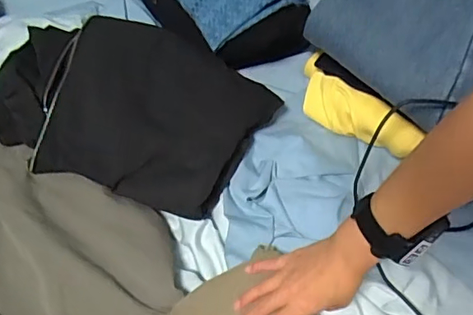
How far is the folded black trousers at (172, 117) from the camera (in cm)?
66.8
